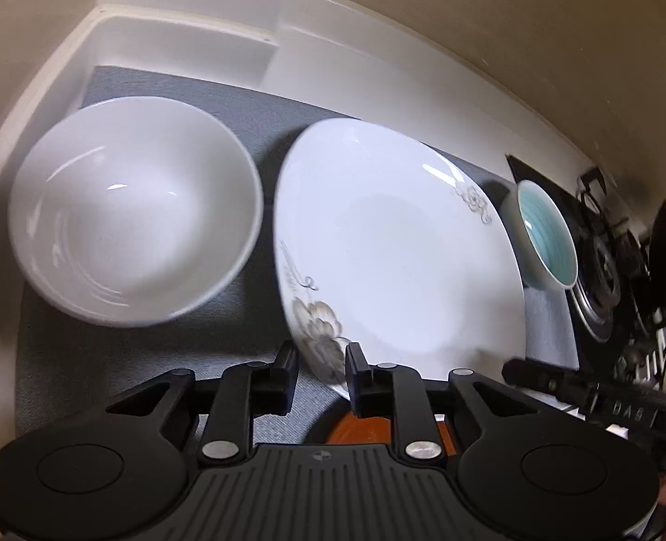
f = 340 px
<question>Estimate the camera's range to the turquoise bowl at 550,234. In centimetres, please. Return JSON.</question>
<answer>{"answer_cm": 34.7}</answer>
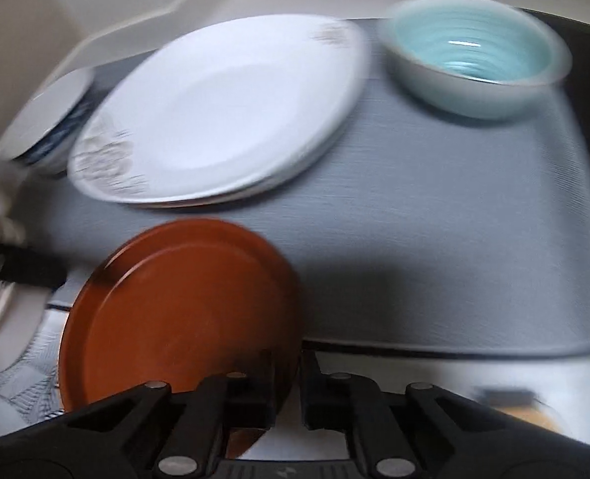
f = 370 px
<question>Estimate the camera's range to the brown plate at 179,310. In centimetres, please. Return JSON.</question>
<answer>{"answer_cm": 17.2}</answer>
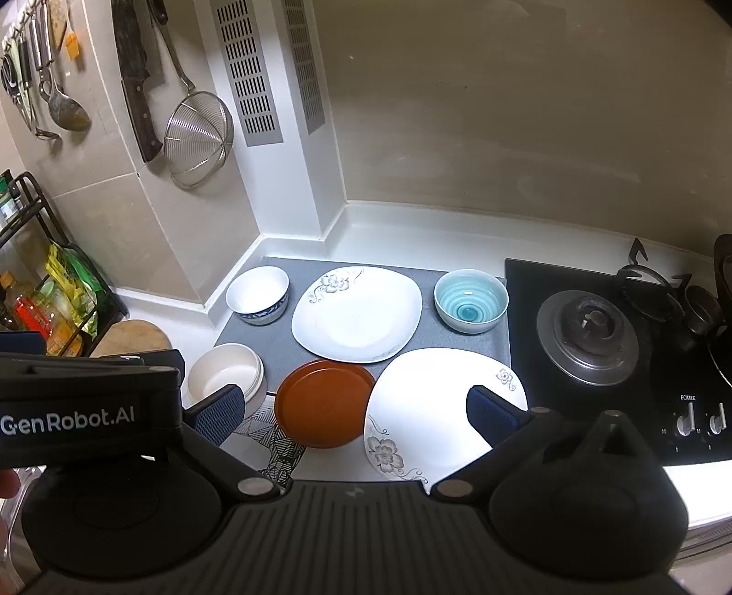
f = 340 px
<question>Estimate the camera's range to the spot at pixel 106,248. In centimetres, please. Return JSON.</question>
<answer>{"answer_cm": 54.9}</answer>
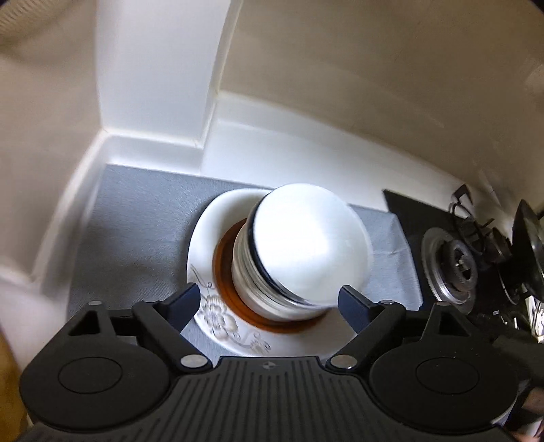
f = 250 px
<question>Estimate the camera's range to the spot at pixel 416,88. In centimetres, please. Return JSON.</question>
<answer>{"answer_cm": 37.3}</answer>
